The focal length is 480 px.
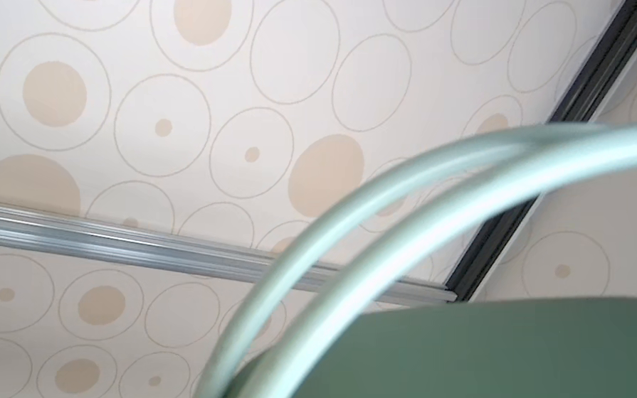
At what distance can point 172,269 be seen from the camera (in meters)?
0.518

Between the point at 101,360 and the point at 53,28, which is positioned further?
the point at 101,360

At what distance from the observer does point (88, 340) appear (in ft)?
1.770

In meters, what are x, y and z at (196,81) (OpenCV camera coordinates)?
(-0.124, -0.111, 0.474)

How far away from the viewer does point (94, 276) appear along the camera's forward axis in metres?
0.508

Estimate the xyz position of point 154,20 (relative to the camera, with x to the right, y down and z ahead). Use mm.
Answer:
(-152, -154, 427)

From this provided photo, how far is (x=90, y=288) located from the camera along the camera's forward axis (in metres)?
0.511

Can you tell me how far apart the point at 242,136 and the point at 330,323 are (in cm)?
47.6

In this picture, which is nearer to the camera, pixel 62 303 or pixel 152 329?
pixel 62 303

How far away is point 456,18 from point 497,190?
23.14 inches

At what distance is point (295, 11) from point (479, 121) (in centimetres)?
32.0

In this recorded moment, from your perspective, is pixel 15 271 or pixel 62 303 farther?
pixel 62 303

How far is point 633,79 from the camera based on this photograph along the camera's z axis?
0.752m

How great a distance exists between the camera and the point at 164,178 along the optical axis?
500 mm

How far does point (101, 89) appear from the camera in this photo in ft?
1.394

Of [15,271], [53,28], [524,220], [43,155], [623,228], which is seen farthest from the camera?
[524,220]

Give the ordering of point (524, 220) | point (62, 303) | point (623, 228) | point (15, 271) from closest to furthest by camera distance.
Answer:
point (15, 271)
point (62, 303)
point (623, 228)
point (524, 220)

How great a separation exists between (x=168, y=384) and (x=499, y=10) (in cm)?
60.6

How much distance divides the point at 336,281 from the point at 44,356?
0.582 m

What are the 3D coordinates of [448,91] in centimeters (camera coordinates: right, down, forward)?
(14.7, -12.1, 66.2)

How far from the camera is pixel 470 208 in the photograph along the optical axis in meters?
0.072

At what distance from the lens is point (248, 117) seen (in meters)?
0.524

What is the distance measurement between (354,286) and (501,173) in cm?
2.4
